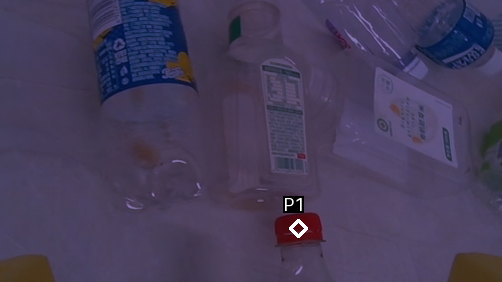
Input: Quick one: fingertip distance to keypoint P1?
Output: about 15.3 cm
